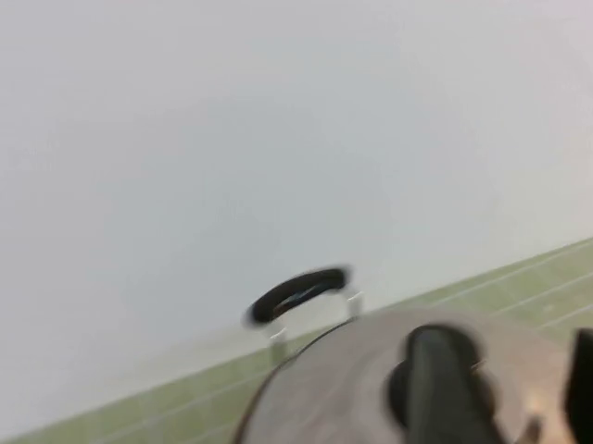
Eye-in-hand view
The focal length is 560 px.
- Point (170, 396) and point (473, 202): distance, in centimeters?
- about 37.1 cm
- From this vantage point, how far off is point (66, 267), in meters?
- about 0.472 m
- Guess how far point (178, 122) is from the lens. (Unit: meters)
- about 0.454 m
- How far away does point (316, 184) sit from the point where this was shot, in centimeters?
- about 52.7 cm
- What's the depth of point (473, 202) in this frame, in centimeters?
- about 60.8 cm
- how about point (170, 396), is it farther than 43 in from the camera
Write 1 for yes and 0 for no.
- 0
